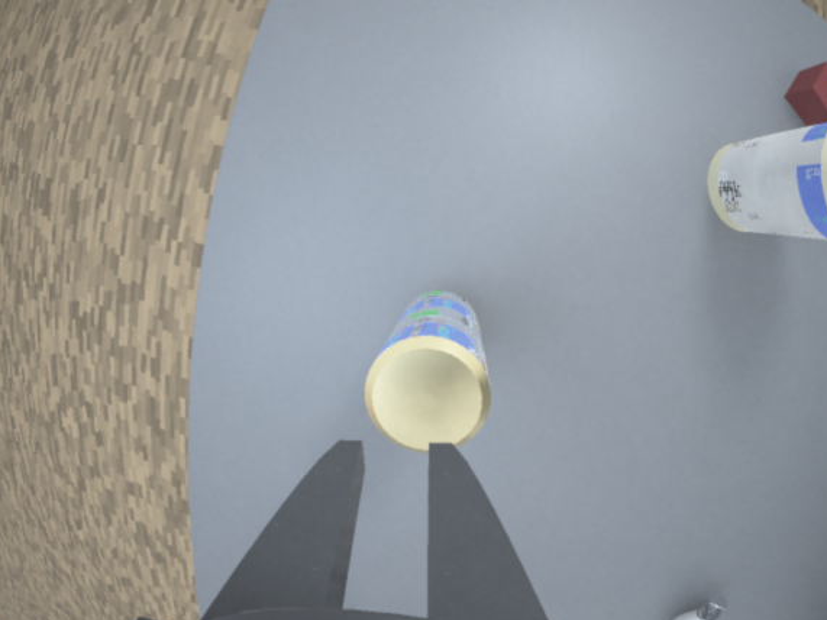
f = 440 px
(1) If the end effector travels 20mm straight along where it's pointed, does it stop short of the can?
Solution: yep
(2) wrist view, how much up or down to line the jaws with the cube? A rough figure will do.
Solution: 183mm up
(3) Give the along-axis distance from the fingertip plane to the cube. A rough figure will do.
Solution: 144mm
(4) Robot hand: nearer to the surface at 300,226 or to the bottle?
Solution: the surface at 300,226
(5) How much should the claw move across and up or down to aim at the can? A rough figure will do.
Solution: 12mm right, 9mm up
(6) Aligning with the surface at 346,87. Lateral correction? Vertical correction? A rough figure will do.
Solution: 47mm left, 147mm up
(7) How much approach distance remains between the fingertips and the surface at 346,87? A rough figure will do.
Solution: 200mm
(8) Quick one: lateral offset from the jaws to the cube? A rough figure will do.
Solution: 305mm right
